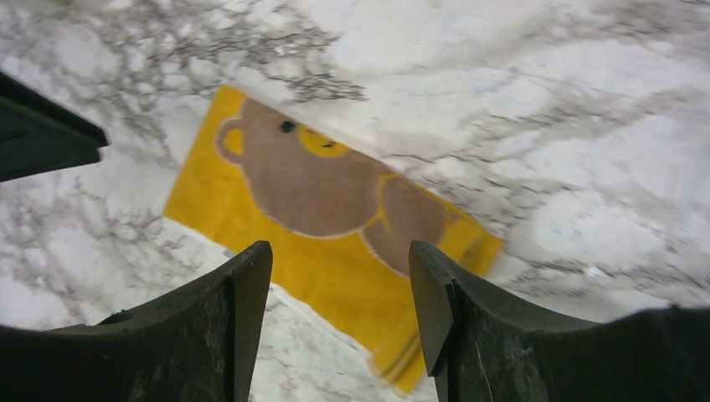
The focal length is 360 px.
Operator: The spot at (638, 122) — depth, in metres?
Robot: ~0.210m.
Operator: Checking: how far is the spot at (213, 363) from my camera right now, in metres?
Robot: ~0.086m.
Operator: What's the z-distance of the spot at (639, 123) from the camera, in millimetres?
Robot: ~209mm.
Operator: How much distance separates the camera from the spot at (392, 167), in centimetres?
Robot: ~26.3cm.
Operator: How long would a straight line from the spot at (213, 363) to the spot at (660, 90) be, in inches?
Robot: ~10.3in.
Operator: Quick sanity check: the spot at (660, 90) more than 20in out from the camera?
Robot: No.
